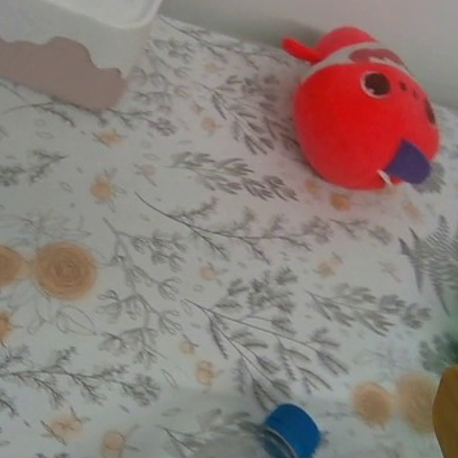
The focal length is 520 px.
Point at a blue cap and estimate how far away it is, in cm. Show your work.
Location: (294, 437)
Endpoints: (272, 454), (310, 416)
Size in pixels = √((310 − 272)² + (454 − 416)²) = 54 px
Physical size ≈ 3.0 cm
Distance = focal length × physical size / size in pixels = 520 × 3.0 / 54 = 28.9 cm
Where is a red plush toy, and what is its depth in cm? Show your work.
Location: (367, 128)
Endpoints: (295, 118), (427, 98)
Size in pixels = √((427 − 295)² + (118 − 98)²) = 134 px
Physical size ≈ 10.0 cm
Distance = focal length × physical size / size in pixels = 520 × 10.0 / 134 = 38.8 cm
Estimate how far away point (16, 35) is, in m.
0.341
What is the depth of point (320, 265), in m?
0.389
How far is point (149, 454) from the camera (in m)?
0.283
